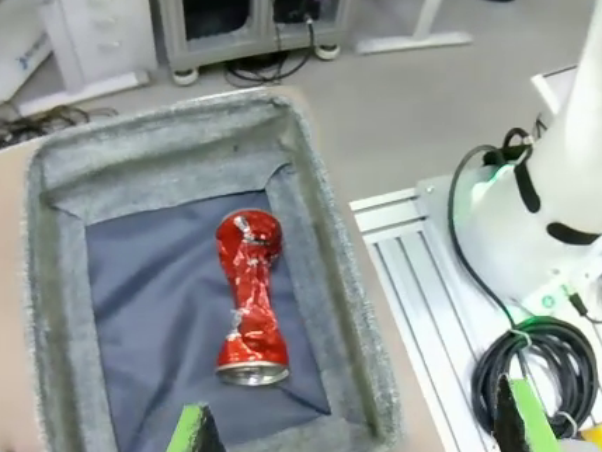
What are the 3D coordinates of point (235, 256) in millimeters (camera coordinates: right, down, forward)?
(-50, 22, 380)

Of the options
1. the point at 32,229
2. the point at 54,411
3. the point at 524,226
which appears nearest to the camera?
the point at 54,411

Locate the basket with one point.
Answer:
(54, 333)

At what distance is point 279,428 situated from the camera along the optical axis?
1.159 feet

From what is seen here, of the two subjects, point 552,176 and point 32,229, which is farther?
point 552,176

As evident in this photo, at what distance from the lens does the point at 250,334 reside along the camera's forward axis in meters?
0.337

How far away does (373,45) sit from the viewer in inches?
70.61

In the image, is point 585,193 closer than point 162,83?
Yes

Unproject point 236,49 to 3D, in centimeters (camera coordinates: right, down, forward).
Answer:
(-21.5, -57.9, 159.8)

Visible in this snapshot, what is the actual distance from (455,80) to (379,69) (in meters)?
0.292

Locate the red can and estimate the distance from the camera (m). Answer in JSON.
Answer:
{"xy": [250, 298], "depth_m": 0.357}

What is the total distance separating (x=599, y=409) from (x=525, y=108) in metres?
1.512

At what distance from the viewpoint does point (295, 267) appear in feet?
1.364

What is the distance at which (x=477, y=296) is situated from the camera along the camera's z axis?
1.884 feet

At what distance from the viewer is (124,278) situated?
39.7 cm

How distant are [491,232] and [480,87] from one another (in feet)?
4.753

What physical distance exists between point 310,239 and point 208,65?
4.707ft

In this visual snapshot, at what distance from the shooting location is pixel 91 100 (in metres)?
1.566

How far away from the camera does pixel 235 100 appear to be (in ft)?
1.320
